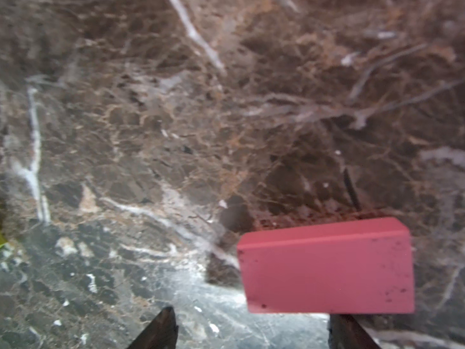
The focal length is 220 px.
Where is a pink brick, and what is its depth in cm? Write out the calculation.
Pixel: (329, 265)
Opposite edges: (241, 274), (412, 264)
Size in the image = sqrt((412 - 241)**2 + (274 - 264)**2) = 171 px
Real size ~ 5.9 cm
Distance = focal length * real size / size in the image = 220 * 5.9 / 171 = 7.6 cm
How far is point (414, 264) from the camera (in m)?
0.082
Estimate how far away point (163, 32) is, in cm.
8.7
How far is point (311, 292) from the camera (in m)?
0.080
